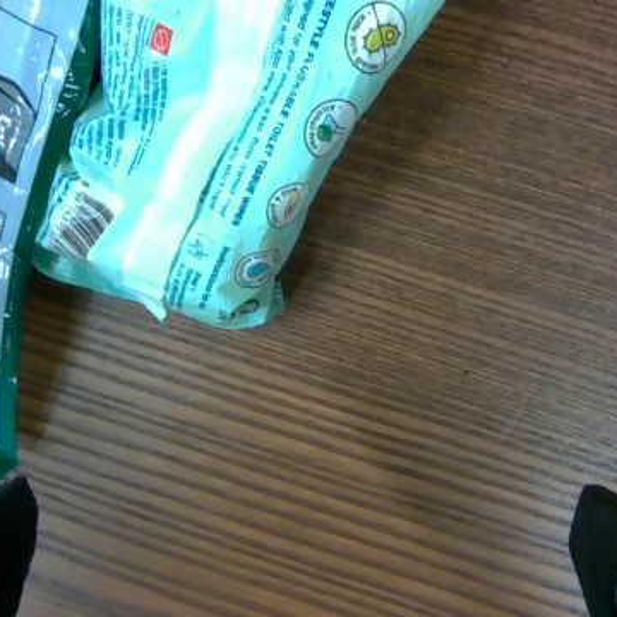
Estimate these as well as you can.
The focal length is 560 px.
How much does the barcode strip measure along its longest side? Answer: Around 1.7 centimeters long.
